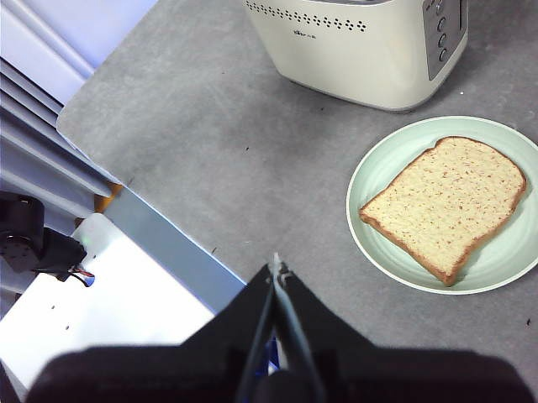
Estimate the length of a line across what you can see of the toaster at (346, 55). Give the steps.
Physical span ~ 23.6 cm
Edge pixels: (270, 55), (460, 55)
Apparent span = 460 - 270 = 190 px
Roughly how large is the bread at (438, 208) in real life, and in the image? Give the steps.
Physical span ~ 14.1 cm
Edge pixels: (404, 249), (490, 147)
Apparent span = sqrt((490 - 404)**2 + (249 - 147)**2) = 133 px
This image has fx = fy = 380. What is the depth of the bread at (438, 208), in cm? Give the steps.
Distance = focal length * physical span / apparent span = 380 * 14.1 / 133 = 40.3 cm
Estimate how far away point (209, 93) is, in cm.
64.1
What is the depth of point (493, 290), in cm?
35.3
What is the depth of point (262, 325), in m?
0.096
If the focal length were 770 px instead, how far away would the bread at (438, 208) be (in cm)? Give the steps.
Distance = focal length * physical span / apparent span = 770 * 14.1 / 133 = 81.6 cm
